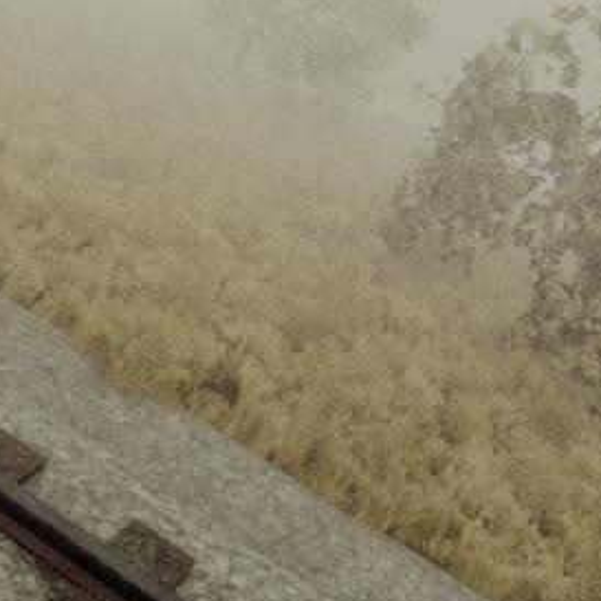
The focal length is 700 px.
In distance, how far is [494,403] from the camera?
8.58 meters

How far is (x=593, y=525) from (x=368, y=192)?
9.44m

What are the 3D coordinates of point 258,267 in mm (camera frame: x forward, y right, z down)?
(9649, -576, -492)

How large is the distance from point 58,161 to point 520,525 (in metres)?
7.64

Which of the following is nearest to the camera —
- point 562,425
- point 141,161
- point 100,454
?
point 100,454

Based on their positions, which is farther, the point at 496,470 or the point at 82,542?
the point at 496,470

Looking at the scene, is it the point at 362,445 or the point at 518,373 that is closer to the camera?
the point at 362,445

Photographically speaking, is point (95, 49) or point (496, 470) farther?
point (95, 49)

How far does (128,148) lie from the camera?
10.7 m

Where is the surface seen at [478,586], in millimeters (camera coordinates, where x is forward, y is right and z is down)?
(5525, 1332, 2105)

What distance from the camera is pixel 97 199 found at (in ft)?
28.0

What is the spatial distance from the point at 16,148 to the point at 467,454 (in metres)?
7.08

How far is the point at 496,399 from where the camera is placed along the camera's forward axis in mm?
8650

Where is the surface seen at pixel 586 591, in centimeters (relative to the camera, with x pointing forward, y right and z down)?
(593, 229, 229)

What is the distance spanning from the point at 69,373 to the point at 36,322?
30.1 inches

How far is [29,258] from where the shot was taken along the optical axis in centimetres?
722

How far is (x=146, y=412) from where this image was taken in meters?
5.30

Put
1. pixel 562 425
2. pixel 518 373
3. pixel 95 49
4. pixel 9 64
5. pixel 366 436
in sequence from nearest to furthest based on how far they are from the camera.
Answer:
pixel 366 436, pixel 562 425, pixel 518 373, pixel 9 64, pixel 95 49

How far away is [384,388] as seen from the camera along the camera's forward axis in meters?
7.26

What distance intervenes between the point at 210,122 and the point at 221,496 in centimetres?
1134

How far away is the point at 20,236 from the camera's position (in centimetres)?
734

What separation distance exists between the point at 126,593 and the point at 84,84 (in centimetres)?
1273

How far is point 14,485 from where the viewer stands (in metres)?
3.71
